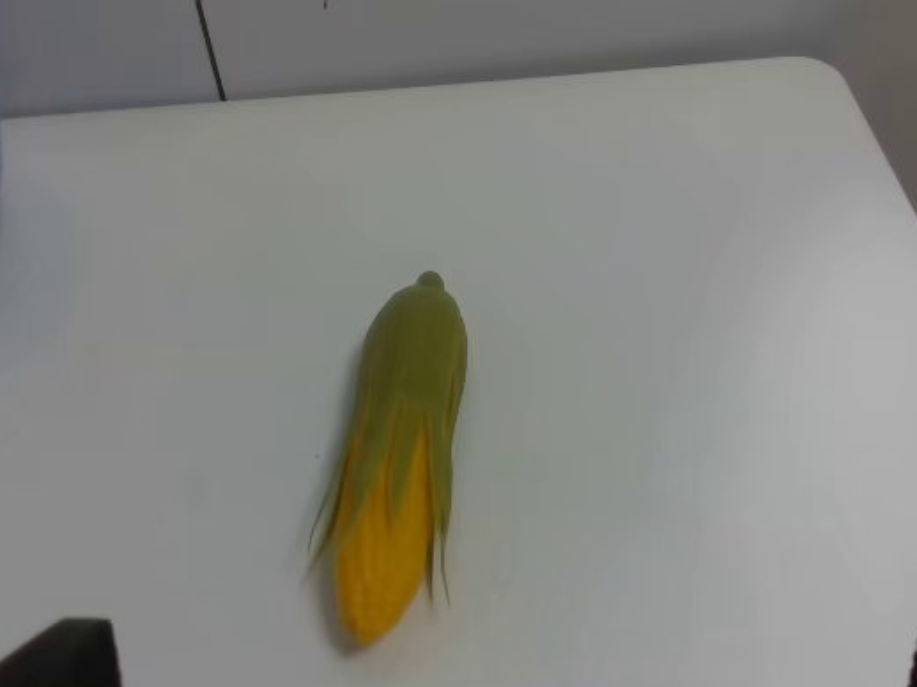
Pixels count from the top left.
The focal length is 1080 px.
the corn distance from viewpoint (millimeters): 444
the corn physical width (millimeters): 48
